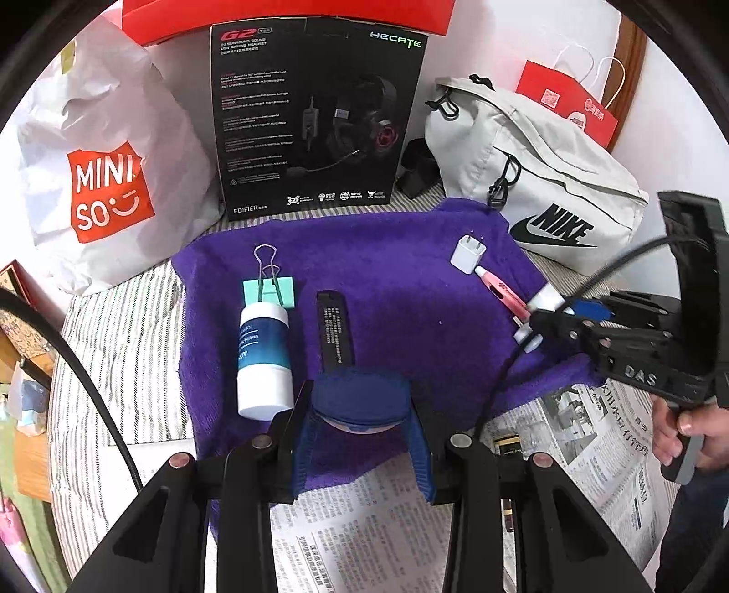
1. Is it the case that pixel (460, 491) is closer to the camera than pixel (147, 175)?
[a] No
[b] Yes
[b] Yes
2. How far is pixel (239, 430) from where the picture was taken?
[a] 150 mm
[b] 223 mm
[a] 150 mm
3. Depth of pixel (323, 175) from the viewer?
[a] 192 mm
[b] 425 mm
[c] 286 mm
[c] 286 mm
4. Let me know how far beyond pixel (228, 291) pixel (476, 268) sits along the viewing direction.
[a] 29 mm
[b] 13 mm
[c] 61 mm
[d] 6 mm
[c] 61 mm
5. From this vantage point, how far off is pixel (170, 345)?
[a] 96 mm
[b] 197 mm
[b] 197 mm
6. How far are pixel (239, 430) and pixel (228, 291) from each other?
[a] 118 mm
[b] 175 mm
[a] 118 mm
